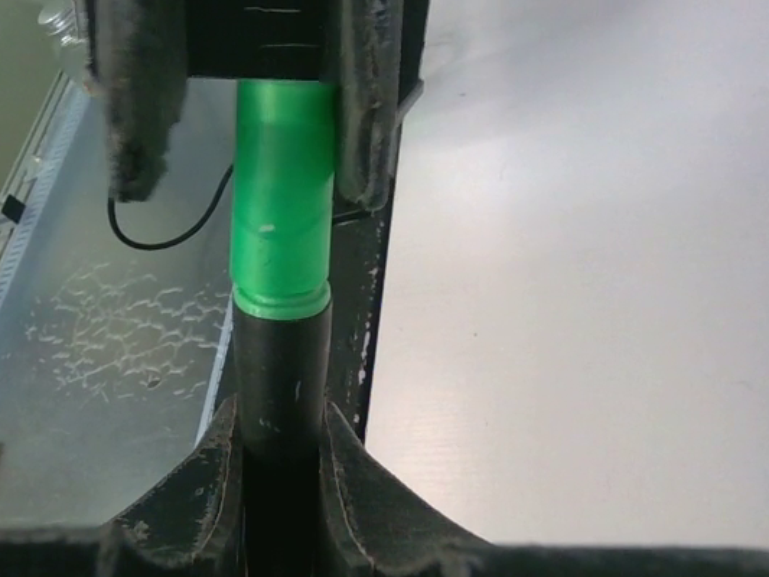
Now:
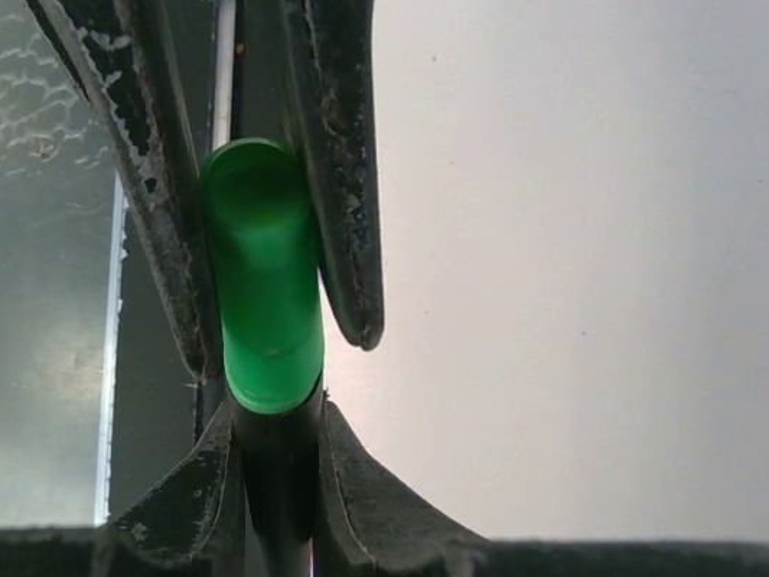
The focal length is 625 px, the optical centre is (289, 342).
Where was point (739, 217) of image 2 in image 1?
[762, 502]
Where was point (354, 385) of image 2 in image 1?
out of view
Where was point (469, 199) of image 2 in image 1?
[501, 459]
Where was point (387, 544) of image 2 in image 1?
on the gripper
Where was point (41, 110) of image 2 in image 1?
[155, 348]
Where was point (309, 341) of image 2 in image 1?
moved
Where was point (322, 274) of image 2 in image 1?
moved
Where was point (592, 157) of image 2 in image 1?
[615, 431]
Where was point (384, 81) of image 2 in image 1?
[432, 349]
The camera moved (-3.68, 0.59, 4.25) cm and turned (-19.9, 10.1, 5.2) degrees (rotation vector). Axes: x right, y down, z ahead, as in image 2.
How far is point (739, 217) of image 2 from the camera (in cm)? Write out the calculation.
Same point in image 1: (762, 502)
Lens distortion: small
With the camera's turn undone = (762, 502) rotated by (19.9, -10.1, -5.2) degrees = (604, 242)
Shift in x = 604 - 739 = -135 px
Pixels from centre = 604 - 289 = 315 px
Depth = (focal length * move right - pixels from centre * move ahead) / shift = (625 * (-3.68) - 315 * 4.25) / (-135) = (-2300 - 1338.75) / (-135) = -3638.75 / (-135) = 27.0 cm
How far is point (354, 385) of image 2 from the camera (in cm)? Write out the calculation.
Same point in image 1: out of view, so can't triangulate
Depth by eye ~ 32.5 cm
